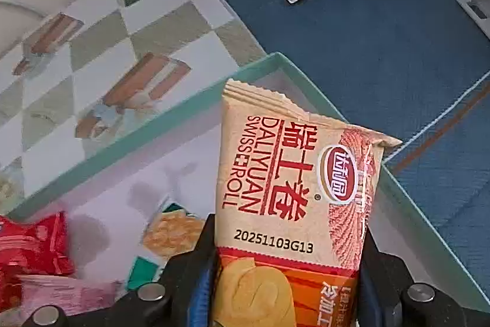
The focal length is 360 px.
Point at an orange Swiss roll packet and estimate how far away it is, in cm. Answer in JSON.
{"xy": [296, 182], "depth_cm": 10.2}
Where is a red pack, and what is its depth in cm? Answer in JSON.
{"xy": [2, 249], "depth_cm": 16.0}
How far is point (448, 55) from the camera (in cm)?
23.2
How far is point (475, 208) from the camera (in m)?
0.172
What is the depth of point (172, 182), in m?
0.214
